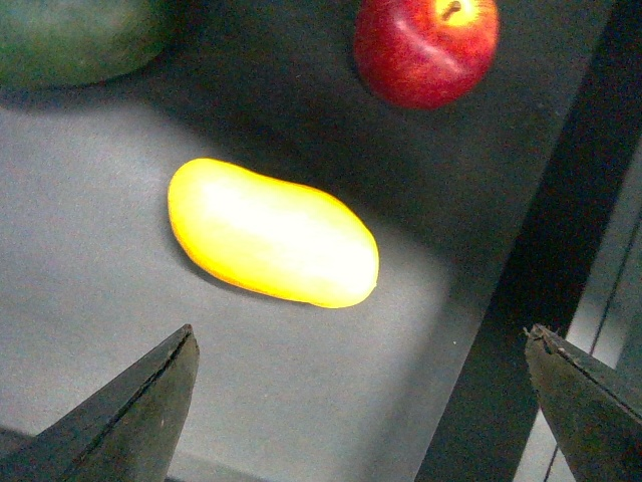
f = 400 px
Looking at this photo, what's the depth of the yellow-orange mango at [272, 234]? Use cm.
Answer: 19.4 cm.
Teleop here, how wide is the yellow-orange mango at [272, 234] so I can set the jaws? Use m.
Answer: I'd put it at 0.059 m.
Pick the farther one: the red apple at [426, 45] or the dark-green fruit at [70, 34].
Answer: the red apple
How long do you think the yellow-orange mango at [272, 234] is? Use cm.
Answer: Around 11.3 cm long.
